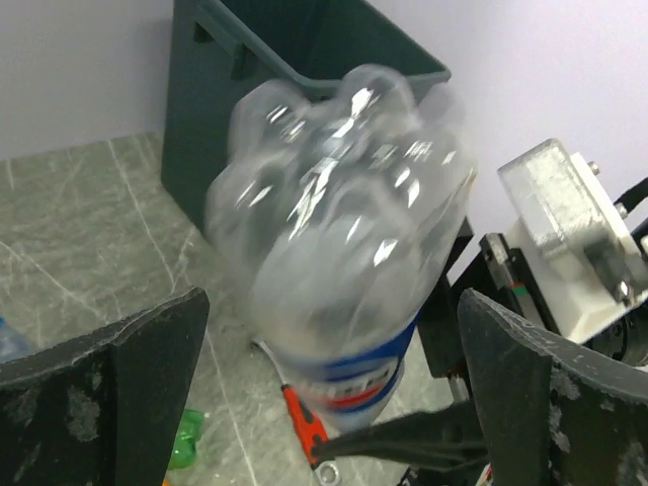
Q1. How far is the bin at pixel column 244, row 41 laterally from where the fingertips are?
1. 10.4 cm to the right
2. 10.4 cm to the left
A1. 2.

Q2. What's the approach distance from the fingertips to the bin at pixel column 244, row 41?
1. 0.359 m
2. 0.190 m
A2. 1.

